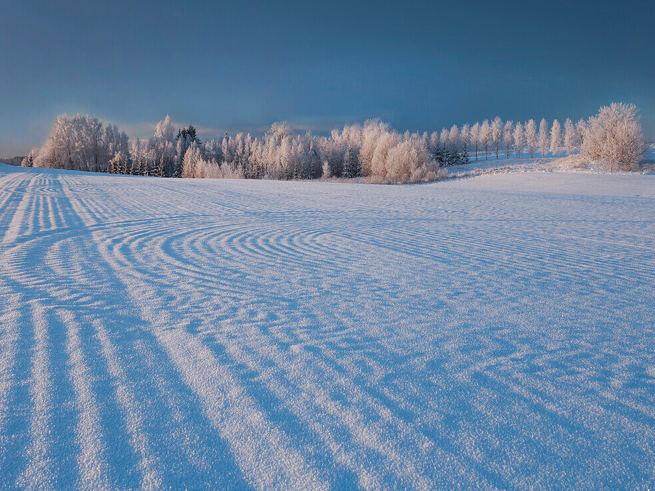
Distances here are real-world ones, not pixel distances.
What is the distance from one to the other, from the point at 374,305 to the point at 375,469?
164 cm

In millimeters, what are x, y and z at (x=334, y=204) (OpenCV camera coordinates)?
(237, -1313, 10994)

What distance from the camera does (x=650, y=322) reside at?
2521mm

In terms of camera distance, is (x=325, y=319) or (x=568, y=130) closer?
(x=325, y=319)

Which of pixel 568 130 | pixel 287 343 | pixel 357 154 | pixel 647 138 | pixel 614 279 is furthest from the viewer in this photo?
pixel 568 130

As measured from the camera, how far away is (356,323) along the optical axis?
8.46 feet

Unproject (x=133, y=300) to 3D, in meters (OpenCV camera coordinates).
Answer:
(-1.68, 0.47, 3.04)

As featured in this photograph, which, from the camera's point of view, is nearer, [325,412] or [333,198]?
[325,412]

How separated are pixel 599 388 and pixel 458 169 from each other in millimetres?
55924

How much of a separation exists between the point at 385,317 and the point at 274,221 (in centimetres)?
520

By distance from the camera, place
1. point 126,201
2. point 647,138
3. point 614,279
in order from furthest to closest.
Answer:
point 647,138 → point 126,201 → point 614,279

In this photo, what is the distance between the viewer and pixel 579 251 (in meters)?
4.68

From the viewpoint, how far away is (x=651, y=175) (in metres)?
21.9

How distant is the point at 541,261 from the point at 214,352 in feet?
13.2

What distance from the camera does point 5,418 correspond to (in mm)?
1643

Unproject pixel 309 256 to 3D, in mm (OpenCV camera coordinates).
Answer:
(-229, 145, 4590)

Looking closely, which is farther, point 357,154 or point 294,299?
point 357,154

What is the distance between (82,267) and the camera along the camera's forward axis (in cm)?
401

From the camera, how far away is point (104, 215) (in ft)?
26.6

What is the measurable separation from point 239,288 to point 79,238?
12.7 ft

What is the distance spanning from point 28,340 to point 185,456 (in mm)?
1672

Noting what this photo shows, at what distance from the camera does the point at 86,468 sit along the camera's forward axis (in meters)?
1.37

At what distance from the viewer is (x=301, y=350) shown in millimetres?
2205
